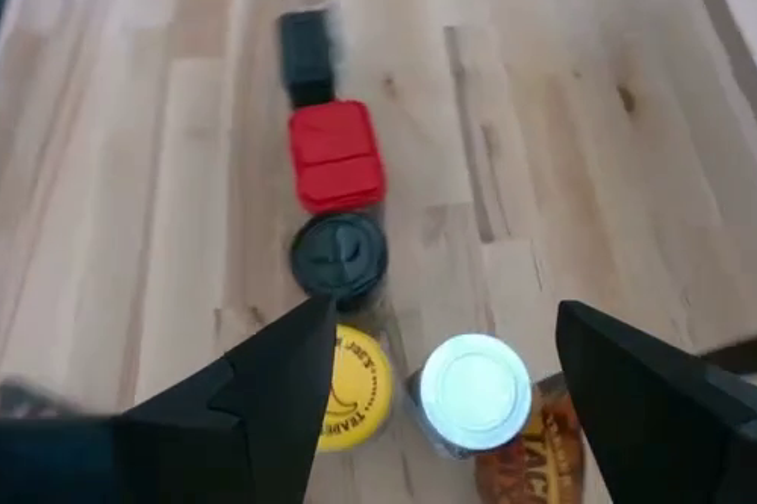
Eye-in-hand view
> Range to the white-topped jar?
19.3 centimetres
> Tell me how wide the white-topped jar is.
4.5 centimetres
